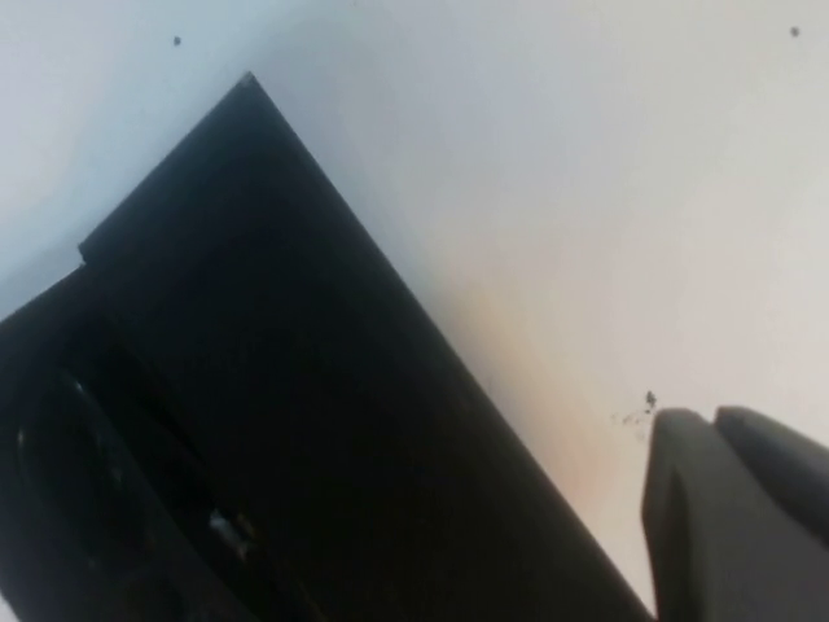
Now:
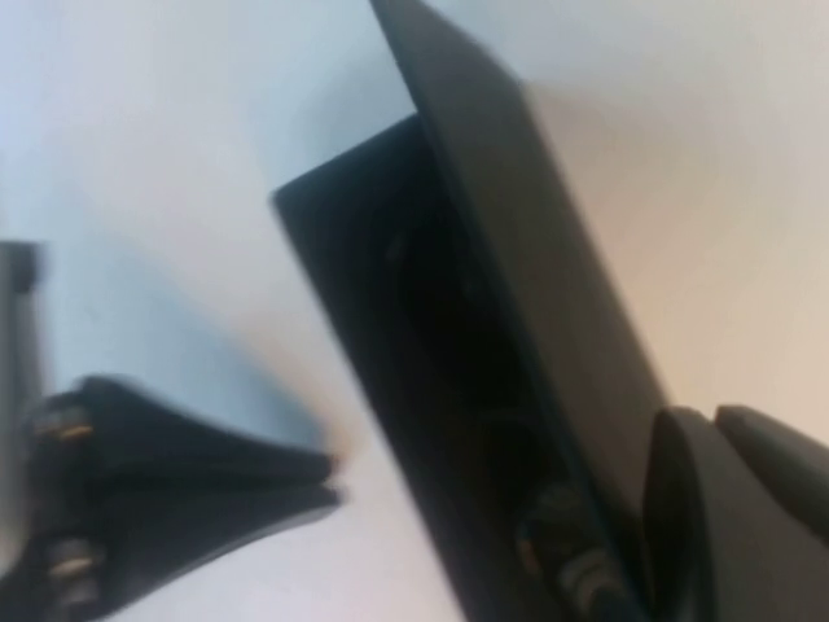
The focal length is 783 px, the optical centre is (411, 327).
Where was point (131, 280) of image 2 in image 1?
out of view
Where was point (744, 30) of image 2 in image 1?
[497, 227]
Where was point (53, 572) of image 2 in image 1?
out of view
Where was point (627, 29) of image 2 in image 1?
[412, 199]
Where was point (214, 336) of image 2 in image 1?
out of view
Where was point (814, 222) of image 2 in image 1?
[521, 387]
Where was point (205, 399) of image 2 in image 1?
out of view
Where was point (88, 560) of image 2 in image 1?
out of view
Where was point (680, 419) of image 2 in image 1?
on the gripper
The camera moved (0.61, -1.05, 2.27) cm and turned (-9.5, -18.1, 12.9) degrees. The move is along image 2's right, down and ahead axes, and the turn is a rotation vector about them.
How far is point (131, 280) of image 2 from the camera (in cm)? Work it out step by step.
In image 1: out of view, so can't triangulate
Depth: about 27.4 cm
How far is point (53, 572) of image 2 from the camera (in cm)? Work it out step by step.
In image 1: out of view, so can't triangulate
Depth: about 18.5 cm
